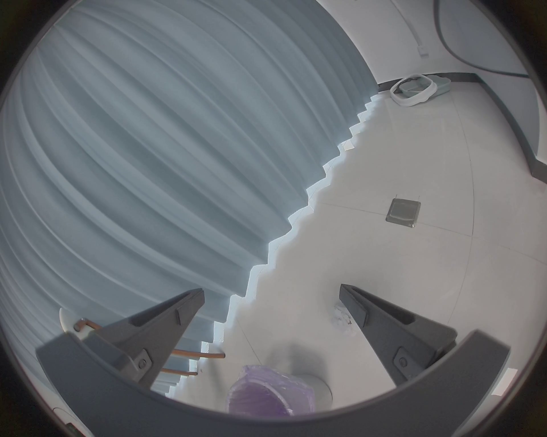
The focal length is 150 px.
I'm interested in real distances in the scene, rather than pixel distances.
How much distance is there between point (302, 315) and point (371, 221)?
460mm

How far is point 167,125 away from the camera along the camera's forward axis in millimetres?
384

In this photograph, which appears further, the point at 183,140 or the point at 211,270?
the point at 211,270

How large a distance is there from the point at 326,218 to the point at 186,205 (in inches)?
24.37

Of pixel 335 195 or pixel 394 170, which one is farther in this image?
pixel 335 195

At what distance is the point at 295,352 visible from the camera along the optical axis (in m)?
0.42

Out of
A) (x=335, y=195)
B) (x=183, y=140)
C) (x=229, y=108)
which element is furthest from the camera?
(x=335, y=195)

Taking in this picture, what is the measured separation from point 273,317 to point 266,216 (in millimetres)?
465

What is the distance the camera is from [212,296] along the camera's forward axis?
68.9cm

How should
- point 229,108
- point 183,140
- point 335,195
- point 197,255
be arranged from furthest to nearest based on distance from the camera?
point 335,195
point 197,255
point 229,108
point 183,140

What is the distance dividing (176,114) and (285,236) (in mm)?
764

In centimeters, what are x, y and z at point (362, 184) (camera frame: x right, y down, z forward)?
(43.8, -16.8, 64.6)

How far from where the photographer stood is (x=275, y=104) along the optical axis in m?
0.55

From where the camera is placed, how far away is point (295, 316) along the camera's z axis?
0.52 metres

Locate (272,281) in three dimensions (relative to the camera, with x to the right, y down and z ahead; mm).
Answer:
(-3, 312, 697)

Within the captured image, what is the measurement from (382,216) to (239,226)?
0.62 metres

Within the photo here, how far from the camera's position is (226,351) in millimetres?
582

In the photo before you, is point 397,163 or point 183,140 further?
point 397,163

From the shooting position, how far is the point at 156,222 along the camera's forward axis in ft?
1.62

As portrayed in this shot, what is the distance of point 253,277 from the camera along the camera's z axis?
802mm

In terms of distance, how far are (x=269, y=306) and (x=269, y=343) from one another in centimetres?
16.7

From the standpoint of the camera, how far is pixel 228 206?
2.072ft

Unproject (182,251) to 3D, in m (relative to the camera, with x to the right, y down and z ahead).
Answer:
(-0.381, 0.136, 0.552)
